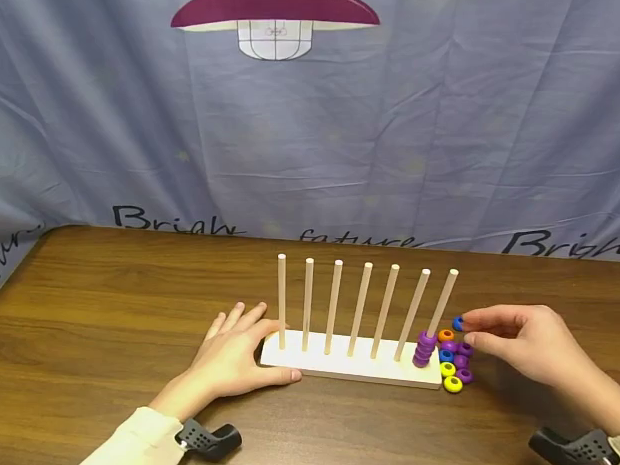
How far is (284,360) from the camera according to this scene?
21.29 inches

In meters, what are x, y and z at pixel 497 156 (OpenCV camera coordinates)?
(0.230, -0.102, 0.608)

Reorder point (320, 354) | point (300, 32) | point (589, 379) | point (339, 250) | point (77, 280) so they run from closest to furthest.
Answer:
point (589, 379), point (300, 32), point (320, 354), point (77, 280), point (339, 250)

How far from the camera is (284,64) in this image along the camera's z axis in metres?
0.523

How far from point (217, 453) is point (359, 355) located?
20.0 cm

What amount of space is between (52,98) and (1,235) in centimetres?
23.3

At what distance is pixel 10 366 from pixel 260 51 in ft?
1.627

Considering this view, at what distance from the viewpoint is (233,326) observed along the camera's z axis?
564 millimetres

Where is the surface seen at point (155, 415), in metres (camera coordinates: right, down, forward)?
(-0.148, 0.194, 0.429)

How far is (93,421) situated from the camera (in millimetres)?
480

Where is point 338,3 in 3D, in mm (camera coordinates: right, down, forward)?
(26, -245, 476)

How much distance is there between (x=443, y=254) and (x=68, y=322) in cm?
55.8

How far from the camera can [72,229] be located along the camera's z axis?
0.730 meters

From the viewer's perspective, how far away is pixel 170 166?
635 millimetres

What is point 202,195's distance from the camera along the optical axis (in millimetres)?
681

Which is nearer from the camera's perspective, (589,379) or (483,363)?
(589,379)

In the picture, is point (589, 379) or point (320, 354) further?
point (320, 354)

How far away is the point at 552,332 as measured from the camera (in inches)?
18.43

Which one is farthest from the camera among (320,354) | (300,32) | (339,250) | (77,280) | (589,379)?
(339,250)

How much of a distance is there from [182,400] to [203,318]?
0.547 feet

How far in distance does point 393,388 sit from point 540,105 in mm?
390

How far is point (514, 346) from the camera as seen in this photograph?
0.475 metres
